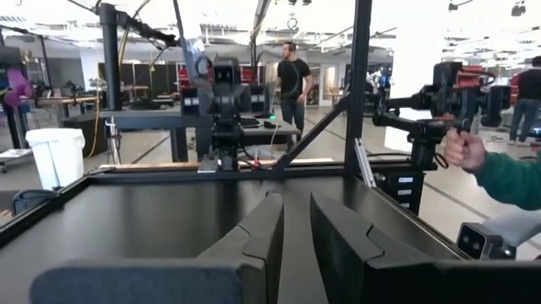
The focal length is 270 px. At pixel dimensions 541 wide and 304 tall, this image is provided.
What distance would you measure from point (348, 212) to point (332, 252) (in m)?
0.013

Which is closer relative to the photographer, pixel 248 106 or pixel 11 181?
pixel 248 106

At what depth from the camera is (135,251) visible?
42.6cm

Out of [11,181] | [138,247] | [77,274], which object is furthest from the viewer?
[11,181]

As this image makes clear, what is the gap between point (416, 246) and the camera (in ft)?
1.470

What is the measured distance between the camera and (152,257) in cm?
41.0

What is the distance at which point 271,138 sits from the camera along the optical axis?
114.3cm

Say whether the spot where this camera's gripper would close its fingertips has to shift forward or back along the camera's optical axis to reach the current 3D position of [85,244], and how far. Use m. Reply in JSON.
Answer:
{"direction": "forward", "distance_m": 0.331}

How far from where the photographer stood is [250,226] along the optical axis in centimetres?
7.3

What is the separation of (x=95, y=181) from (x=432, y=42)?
4065 mm

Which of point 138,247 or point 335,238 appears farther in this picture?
point 138,247

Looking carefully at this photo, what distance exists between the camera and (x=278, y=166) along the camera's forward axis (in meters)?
0.773

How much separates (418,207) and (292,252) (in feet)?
2.011

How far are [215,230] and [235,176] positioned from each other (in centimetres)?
27.2

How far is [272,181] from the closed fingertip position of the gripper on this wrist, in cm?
62.4

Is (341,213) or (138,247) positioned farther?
(138,247)

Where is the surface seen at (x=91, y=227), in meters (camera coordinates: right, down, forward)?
(-0.331, 0.133, 0.495)

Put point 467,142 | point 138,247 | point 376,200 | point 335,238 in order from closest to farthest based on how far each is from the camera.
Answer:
1. point 335,238
2. point 138,247
3. point 467,142
4. point 376,200

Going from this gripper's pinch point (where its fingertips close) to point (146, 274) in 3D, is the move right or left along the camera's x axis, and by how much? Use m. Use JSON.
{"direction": "left", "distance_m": 0.026}

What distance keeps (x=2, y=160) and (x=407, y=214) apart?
428.3 cm

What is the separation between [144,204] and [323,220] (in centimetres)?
59.1

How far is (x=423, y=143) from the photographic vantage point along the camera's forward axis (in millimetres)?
841

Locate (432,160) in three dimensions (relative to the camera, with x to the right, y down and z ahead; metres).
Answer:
(0.503, 0.016, 0.858)

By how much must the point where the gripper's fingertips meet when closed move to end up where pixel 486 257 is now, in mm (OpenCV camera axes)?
(293, 127, 275)

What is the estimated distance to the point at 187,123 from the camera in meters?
1.038

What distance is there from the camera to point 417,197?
856 millimetres

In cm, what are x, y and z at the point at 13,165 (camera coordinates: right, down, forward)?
(-323.7, 12.7, 338.7)
